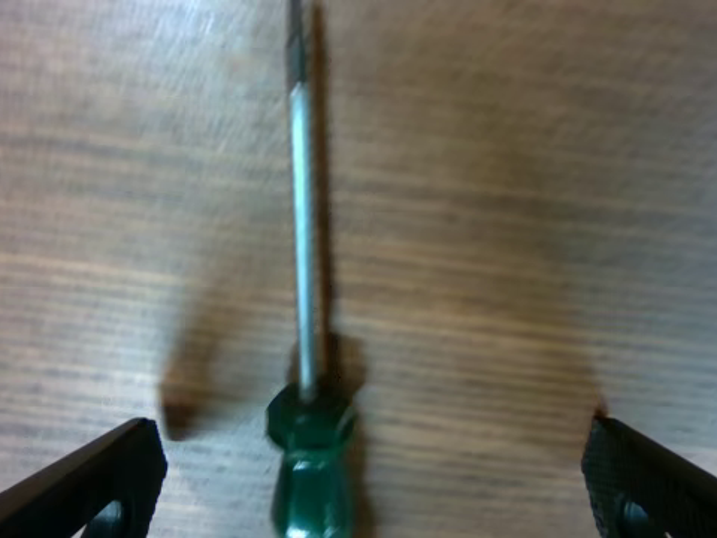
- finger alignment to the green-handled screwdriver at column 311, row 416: Left by 11 millimetres / up by 11 millimetres.
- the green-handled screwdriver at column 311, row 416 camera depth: 86 millimetres.
